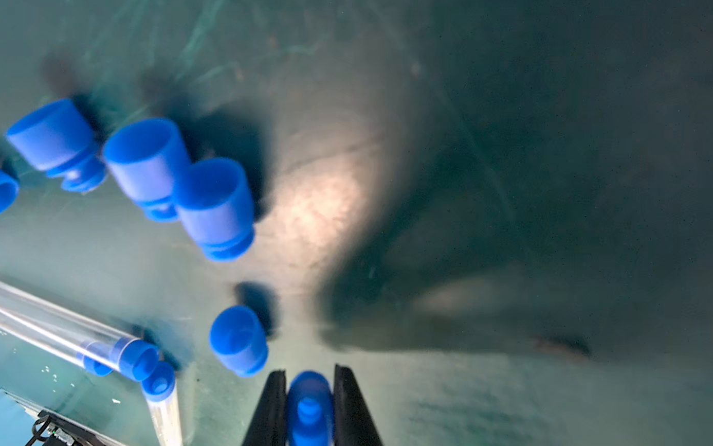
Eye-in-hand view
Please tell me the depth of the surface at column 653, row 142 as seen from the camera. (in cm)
I'd estimate 5.2cm.
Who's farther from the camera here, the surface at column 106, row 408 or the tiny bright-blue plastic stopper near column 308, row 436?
The surface at column 106, row 408 is further.
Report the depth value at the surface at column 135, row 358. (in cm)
Roughly 15.1cm from the viewpoint.
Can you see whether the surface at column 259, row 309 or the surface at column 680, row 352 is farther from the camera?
The surface at column 259, row 309, by depth.
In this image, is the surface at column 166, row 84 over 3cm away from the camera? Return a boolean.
true
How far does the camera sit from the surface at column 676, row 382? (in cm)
Estimated at 7.6cm.
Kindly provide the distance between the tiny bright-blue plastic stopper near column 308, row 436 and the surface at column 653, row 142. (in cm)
About 7.8cm.
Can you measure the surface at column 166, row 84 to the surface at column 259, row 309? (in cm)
About 6.8cm apart.
